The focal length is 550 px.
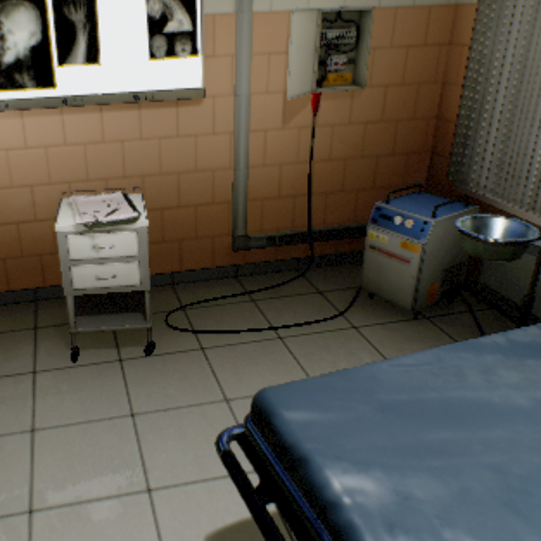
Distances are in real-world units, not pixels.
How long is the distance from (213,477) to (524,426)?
130 centimetres

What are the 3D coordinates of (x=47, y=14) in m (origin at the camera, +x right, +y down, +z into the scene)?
(-1.29, -1.48, 2.97)

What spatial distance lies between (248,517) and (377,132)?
2.90 m

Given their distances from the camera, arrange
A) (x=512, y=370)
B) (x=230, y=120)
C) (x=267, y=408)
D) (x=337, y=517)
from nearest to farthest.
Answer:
(x=337, y=517), (x=267, y=408), (x=512, y=370), (x=230, y=120)

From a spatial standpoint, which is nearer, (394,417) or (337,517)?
(337,517)

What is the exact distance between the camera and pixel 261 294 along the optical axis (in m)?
4.04

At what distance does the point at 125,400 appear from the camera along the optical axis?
2.86 m

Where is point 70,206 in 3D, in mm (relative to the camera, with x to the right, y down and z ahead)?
(-1166, -371, 3028)

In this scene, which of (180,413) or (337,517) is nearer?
(337,517)

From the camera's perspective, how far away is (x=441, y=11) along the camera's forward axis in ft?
13.1

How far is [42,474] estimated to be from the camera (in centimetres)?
235

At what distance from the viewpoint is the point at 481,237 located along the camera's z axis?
300 cm

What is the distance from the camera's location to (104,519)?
219 centimetres

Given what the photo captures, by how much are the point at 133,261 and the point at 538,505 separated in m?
2.12

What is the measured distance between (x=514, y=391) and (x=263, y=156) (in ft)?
8.36

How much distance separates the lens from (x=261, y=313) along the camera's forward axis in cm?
379

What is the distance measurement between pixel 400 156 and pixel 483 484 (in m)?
3.23

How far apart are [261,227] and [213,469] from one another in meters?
2.09

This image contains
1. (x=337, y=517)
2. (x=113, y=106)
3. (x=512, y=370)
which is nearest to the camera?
(x=337, y=517)

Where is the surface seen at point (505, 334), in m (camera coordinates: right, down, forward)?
(0.77, 0.22, 2.10)

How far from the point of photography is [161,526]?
86.3 inches

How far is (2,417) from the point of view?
2.65 meters
